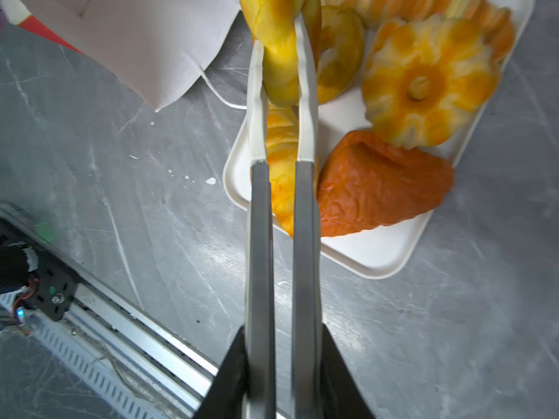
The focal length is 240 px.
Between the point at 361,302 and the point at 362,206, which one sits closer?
the point at 362,206

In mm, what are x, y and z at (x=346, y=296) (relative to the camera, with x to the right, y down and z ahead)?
(73, 88, 260)

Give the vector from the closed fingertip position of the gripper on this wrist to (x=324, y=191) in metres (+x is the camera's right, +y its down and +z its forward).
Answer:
(0.045, -0.065, 0.132)

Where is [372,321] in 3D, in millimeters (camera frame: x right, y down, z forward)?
(99, 111, 253)

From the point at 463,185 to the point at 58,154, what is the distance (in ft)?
1.79

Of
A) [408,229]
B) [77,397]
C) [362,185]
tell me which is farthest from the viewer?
[77,397]

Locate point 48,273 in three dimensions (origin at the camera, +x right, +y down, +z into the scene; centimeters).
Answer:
(-34.2, 8.8, 35.1)

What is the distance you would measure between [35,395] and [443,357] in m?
0.55

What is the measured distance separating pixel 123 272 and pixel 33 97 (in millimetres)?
318

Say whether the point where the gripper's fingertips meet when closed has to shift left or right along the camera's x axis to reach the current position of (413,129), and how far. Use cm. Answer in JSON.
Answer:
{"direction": "right", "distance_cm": 10.2}

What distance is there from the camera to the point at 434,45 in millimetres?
156

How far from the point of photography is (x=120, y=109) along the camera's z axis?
33.7 cm

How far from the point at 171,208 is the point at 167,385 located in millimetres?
213

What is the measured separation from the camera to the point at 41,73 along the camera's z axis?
377 mm

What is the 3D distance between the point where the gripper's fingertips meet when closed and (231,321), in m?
0.22

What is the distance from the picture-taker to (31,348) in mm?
362

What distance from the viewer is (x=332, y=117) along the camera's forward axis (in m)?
0.26

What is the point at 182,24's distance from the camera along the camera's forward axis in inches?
10.73

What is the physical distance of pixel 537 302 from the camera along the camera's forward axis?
0.22 meters

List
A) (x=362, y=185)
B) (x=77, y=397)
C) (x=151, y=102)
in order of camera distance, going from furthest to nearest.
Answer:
(x=77, y=397), (x=151, y=102), (x=362, y=185)

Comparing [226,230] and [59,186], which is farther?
[59,186]

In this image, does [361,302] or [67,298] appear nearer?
[361,302]

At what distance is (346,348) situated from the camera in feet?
0.85

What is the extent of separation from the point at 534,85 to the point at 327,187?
8.53 inches

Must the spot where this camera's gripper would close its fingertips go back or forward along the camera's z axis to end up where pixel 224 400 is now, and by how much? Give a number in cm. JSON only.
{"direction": "back", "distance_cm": 3.5}

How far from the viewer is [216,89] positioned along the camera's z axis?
30.0 centimetres

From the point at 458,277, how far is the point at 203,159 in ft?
1.01
